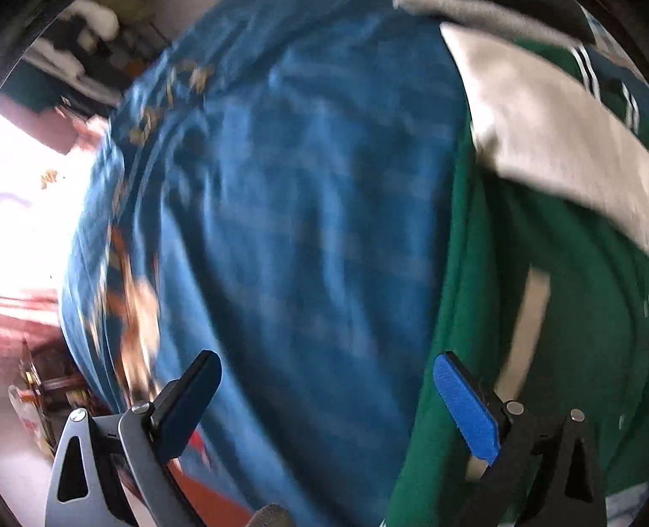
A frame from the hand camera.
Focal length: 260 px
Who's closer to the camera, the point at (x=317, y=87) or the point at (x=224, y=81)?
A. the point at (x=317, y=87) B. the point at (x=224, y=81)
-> A
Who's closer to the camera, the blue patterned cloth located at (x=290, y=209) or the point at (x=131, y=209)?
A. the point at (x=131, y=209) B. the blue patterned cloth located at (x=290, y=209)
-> B
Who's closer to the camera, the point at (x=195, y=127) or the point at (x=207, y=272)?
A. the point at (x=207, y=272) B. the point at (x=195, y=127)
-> A
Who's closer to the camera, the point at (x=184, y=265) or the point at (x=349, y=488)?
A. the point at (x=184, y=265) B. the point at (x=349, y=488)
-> B
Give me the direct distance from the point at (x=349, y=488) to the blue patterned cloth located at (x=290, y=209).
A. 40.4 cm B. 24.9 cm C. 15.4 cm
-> B
